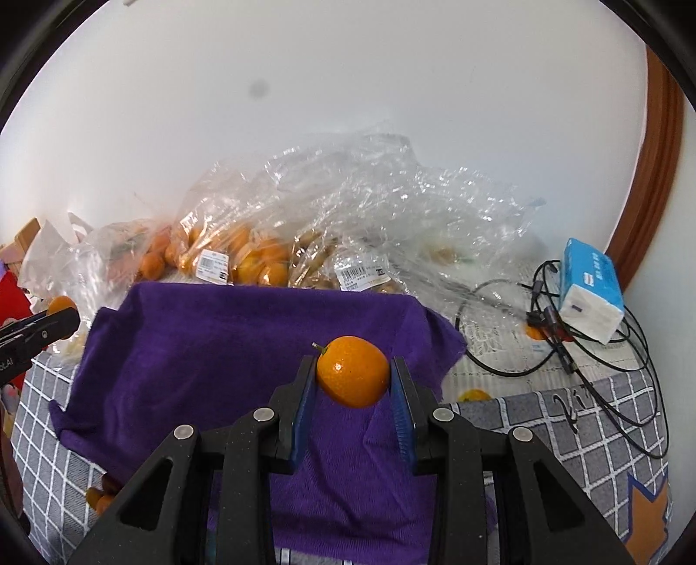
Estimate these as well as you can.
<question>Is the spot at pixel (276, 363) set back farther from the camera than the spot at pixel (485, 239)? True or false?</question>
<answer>False.</answer>
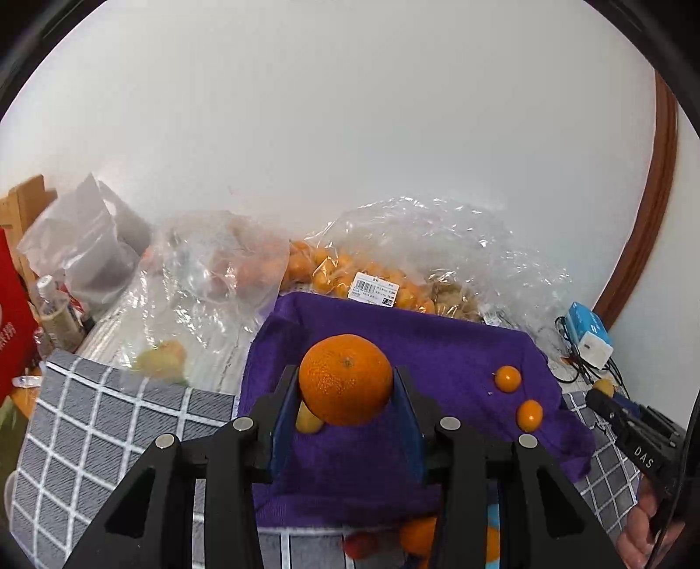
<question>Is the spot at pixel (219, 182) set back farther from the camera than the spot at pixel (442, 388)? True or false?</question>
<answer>True.</answer>
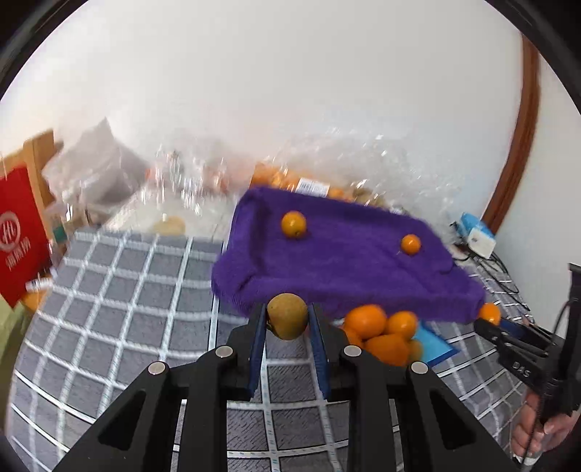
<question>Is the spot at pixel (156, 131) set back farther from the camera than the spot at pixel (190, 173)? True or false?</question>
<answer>True.</answer>
